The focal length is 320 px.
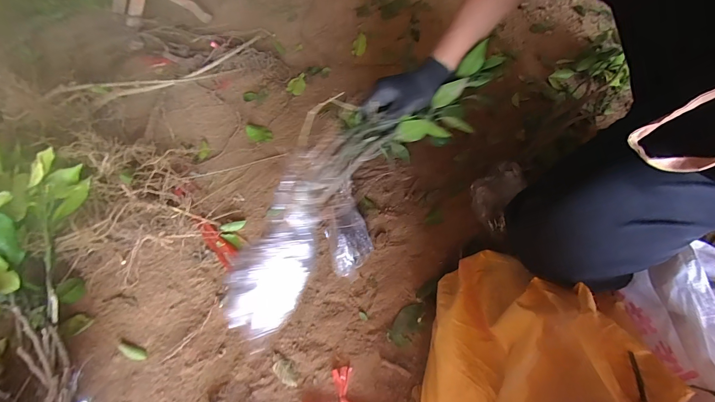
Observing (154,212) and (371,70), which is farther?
(371,70)

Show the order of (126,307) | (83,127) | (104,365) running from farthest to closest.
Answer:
(83,127), (126,307), (104,365)

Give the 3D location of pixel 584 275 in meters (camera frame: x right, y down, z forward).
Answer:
(0.269, 0.089, 0.382)

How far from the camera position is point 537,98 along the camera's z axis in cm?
84.0

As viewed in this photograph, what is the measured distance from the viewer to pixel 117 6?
1.061m

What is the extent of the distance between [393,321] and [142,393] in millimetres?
435

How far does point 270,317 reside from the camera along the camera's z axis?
1.371 feet

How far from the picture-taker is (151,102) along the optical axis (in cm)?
84.3

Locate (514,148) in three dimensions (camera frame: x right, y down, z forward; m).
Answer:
(0.364, -0.123, 0.749)

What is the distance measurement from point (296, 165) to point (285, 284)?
15.2 cm

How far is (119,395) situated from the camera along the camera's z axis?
1.749ft

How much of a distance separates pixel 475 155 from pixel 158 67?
3.167 ft

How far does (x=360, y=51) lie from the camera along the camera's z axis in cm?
100.3

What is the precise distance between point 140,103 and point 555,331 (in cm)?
99.7

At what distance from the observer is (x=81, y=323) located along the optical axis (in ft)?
1.950

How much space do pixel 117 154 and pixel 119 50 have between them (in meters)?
0.549

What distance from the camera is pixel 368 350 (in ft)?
1.810

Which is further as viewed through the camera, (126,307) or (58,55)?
(58,55)

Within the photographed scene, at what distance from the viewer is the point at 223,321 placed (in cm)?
59.8

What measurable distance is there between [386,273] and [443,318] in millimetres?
156

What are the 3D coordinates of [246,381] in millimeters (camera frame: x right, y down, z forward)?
(-184, 301, 538)

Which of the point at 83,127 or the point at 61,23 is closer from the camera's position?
the point at 83,127

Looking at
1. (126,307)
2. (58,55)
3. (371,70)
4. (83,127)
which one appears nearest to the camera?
(126,307)
